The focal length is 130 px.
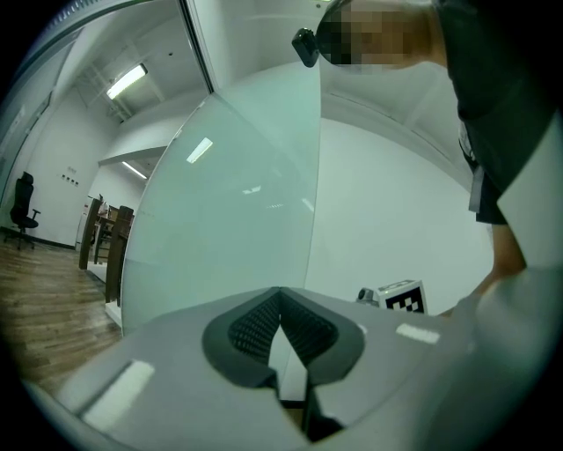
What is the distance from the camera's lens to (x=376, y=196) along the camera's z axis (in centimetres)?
70.7

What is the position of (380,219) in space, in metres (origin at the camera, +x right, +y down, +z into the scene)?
(0.585, -0.027, 0.665)

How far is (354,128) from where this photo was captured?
905mm

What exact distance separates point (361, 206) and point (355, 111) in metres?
1.546

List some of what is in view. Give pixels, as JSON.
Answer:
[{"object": "door pane", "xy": [229, 221]}]

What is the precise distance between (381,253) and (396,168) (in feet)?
2.274

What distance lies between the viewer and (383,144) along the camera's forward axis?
85.1cm

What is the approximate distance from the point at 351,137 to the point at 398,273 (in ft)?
3.312

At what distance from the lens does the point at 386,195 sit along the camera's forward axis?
0.709 m

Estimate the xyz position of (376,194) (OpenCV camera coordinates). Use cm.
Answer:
(60.0, -18.9, 71.3)

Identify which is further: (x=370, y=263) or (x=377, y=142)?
(x=377, y=142)

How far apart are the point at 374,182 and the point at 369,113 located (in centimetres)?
144.0

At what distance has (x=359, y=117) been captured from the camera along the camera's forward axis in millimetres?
1218

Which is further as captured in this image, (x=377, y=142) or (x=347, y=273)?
(x=377, y=142)

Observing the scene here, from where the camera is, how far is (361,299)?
6.83 inches

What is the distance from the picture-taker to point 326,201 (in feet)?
2.370

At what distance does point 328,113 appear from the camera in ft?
3.966
